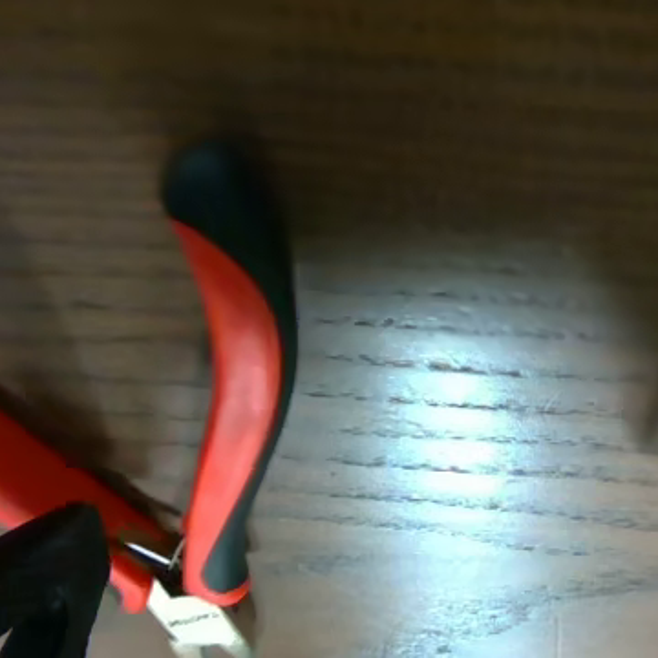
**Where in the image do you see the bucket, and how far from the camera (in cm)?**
There isn't a bucket in this view.

**Any pliers in view?**
yep

